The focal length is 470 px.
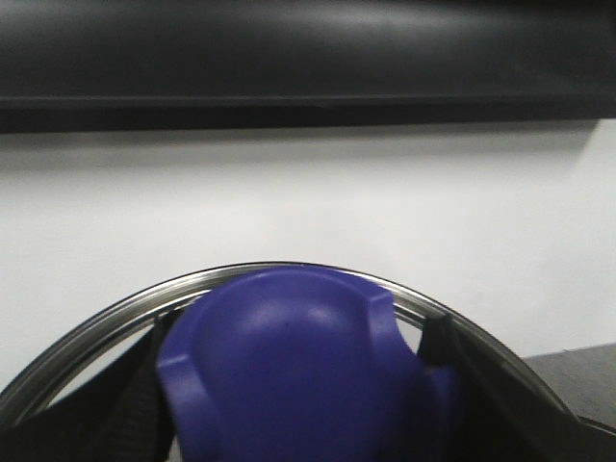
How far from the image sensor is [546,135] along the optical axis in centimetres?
46.9

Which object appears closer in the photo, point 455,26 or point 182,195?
point 455,26

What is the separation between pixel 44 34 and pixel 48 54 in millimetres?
12

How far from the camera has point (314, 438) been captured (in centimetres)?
9.7

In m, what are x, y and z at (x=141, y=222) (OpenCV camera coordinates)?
(-0.139, 0.009, 0.394)

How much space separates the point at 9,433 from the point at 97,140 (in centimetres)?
32.9

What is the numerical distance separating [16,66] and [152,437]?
0.271 metres

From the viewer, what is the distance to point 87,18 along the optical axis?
11.46 inches

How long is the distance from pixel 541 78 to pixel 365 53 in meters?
0.151

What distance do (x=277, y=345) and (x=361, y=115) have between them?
259 mm

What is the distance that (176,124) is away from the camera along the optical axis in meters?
0.310

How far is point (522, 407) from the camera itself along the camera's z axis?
75mm

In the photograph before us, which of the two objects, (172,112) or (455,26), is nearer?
(172,112)

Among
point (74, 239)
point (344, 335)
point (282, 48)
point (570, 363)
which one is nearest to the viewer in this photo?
point (344, 335)

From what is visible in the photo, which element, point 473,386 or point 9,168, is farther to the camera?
point 9,168

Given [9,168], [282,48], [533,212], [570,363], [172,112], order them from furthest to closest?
[570,363]
[533,212]
[9,168]
[282,48]
[172,112]

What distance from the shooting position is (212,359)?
99 mm

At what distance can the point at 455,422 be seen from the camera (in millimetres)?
89

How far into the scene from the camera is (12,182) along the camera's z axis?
1.168 feet

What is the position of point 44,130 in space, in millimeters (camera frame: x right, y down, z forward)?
(-160, -49, 291)

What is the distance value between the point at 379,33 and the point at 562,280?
0.378 meters

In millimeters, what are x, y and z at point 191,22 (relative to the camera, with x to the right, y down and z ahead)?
(-76, -122, 309)

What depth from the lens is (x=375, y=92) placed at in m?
0.341
